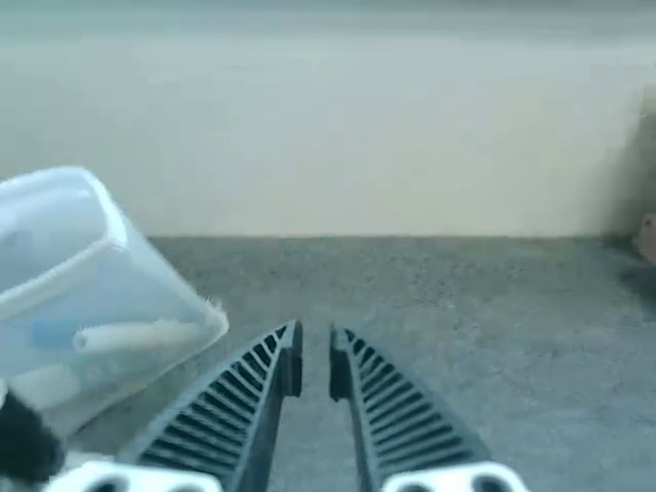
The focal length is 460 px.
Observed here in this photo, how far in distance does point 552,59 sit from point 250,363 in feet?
1.36

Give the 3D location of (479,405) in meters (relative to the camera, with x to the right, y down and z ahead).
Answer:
(0.095, 0.108, 0.317)

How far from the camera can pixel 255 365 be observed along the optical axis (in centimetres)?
11.3

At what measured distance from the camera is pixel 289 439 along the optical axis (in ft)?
0.95

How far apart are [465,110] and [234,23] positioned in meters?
0.22

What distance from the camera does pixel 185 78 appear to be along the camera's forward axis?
1.337 ft

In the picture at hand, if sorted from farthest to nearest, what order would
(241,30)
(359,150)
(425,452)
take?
1. (359,150)
2. (241,30)
3. (425,452)

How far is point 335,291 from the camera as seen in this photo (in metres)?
0.42

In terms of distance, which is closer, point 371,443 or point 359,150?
point 371,443

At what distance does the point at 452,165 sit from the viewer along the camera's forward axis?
1.522 ft

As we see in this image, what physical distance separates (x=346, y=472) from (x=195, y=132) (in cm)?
32.1

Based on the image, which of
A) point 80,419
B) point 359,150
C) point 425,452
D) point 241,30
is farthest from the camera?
point 359,150

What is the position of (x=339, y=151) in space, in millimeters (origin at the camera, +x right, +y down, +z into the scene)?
(0, -93, 451)

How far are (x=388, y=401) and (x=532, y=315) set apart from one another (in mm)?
346

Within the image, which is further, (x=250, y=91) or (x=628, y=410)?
(x=250, y=91)

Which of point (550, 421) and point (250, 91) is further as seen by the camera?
point (250, 91)

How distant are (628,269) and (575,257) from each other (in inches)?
1.97

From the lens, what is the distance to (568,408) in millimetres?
318

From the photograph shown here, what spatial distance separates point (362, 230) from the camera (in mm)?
499

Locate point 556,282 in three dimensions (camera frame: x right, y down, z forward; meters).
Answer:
(0.207, 0.034, 0.446)

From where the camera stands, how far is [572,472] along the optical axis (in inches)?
10.92

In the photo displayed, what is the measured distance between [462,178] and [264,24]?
23.7 centimetres

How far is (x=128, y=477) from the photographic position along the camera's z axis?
0.233ft
